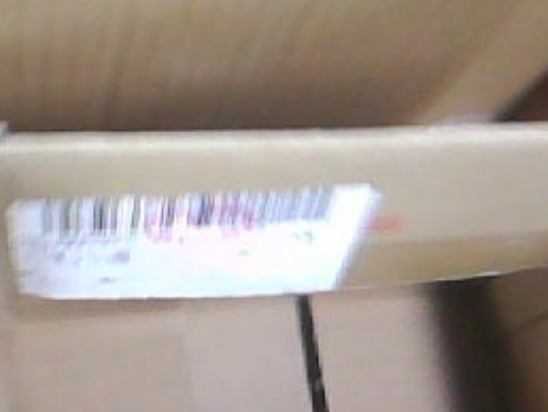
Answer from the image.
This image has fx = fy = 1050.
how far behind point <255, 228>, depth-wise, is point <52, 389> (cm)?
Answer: 5.0 centimeters
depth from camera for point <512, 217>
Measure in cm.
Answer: 33.6 centimeters
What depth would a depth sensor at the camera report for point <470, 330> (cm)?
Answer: 41.8 centimeters
